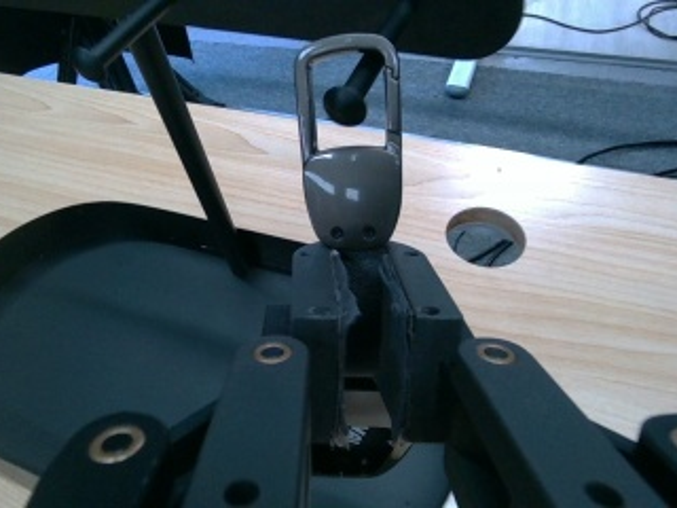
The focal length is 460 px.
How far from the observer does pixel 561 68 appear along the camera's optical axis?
150.9 centimetres

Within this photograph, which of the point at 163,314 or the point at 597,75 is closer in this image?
the point at 163,314

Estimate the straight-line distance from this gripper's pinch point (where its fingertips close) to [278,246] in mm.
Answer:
163

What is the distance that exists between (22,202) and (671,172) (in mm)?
1427

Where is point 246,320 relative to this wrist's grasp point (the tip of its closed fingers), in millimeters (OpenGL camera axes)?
(-58, -33, -156)

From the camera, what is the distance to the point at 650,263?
283 millimetres

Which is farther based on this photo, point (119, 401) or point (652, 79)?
point (652, 79)

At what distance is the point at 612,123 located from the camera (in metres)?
1.346

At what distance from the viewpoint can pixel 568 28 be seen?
1644mm

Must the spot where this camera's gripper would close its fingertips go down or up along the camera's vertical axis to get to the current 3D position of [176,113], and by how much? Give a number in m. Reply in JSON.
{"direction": "up", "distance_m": 0.065}

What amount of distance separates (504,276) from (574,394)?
7.6cm

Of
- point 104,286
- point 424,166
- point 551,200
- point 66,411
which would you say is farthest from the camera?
point 424,166

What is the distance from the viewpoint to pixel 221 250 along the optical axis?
296 millimetres

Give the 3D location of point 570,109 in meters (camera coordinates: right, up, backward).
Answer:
(0.686, 0.431, -1.392)

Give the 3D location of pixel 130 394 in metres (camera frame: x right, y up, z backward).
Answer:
(-0.113, -0.077, -0.244)

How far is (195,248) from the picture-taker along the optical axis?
301mm

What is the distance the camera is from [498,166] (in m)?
0.339

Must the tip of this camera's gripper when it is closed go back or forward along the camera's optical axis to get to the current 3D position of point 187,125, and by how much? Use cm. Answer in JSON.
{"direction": "forward", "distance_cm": 8.0}

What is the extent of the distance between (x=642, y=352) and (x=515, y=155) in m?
0.161

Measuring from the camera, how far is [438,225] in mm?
308

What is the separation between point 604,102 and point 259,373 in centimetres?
162.7

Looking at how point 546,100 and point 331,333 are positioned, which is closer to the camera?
point 331,333

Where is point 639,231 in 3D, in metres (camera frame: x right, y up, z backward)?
(0.190, 0.014, -0.298)

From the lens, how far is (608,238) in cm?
29.6

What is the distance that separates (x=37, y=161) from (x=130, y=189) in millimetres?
98

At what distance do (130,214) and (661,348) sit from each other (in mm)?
320

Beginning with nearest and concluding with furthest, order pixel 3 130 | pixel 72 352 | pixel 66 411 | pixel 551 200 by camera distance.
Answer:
pixel 66 411, pixel 72 352, pixel 551 200, pixel 3 130
